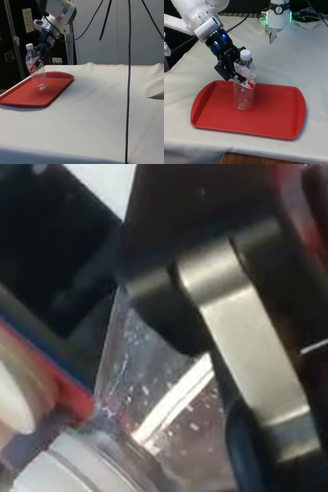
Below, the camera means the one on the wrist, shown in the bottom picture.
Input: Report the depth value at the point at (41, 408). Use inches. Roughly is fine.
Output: 51 in.
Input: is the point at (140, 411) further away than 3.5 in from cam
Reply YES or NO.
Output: YES
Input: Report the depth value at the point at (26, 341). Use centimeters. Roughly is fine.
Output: The depth is 123 cm.
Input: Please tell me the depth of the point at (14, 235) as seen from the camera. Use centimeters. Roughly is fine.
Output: I'd estimate 246 cm.
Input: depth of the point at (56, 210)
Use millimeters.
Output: Close to 2413 mm.
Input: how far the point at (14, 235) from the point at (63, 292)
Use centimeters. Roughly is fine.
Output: I'd say 27 cm.
